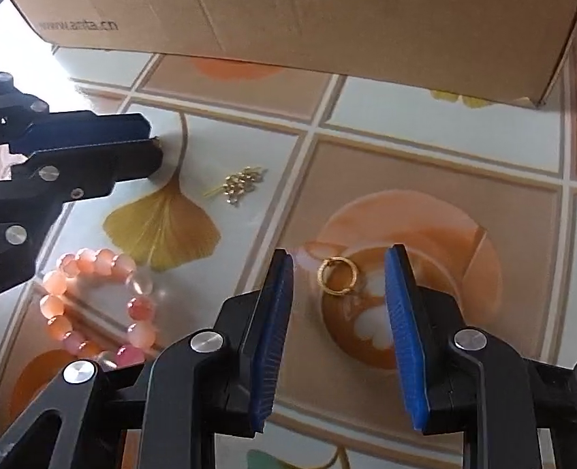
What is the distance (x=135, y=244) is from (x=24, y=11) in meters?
0.175

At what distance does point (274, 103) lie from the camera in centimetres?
16.4

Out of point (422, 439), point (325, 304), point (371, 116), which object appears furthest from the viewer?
point (371, 116)

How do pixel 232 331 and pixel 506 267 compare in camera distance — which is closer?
pixel 232 331

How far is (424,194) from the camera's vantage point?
13.6 centimetres

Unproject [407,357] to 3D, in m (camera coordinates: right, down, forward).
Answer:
(0.025, 0.027, 0.085)

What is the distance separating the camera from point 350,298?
13.0 cm

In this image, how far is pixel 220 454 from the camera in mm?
121

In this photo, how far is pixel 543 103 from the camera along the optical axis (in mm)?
131

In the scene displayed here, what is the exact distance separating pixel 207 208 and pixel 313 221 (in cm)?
4.0

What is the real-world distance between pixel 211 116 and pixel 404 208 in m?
0.088

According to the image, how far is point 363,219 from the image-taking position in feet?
0.453

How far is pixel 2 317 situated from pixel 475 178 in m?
0.206

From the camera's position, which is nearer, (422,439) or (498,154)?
(422,439)

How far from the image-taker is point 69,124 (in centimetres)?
14.3

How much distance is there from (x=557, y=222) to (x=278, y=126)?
110mm

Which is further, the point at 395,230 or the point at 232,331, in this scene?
the point at 395,230

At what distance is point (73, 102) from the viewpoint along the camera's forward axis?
196mm

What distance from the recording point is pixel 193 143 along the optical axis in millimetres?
166

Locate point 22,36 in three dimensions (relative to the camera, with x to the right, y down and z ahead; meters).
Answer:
(-0.208, -0.135, 0.244)

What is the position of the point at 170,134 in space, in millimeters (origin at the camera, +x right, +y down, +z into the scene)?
(-51, -41, 170)

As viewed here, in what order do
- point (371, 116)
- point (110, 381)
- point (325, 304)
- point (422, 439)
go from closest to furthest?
point (110, 381)
point (422, 439)
point (325, 304)
point (371, 116)
